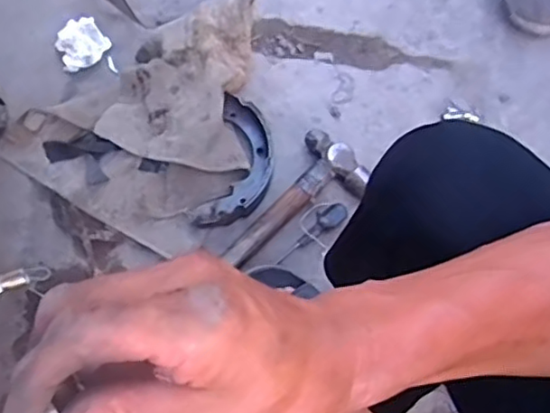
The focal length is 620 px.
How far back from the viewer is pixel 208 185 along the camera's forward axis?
889 mm

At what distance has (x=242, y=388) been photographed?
9.03 inches

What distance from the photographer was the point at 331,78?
0.98m

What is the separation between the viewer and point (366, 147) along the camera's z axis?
95.2 centimetres

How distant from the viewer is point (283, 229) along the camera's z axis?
0.89m

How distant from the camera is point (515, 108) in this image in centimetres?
97.6

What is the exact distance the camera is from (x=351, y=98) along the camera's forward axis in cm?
96.9

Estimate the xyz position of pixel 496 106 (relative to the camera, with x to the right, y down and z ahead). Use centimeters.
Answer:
(33.5, -14.9, 97.9)

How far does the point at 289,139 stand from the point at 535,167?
0.54m

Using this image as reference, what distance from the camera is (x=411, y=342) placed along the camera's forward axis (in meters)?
0.28

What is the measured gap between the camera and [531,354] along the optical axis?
0.31 meters

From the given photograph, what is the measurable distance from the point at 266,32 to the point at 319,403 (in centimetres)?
83.7

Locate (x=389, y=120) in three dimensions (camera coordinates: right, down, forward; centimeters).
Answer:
(17.2, -12.6, 96.3)

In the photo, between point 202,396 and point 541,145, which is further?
point 541,145

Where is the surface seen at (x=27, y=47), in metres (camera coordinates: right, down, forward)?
(-0.388, -0.246, 0.991)

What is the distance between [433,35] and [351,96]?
0.559 ft

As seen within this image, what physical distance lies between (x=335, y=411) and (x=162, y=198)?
65.9cm

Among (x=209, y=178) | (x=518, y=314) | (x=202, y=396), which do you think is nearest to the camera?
(x=202, y=396)

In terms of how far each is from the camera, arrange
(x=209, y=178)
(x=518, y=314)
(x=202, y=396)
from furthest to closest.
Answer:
(x=209, y=178)
(x=518, y=314)
(x=202, y=396)

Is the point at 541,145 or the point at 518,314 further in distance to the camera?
the point at 541,145

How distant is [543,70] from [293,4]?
0.40 metres

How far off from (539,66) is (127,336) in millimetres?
934
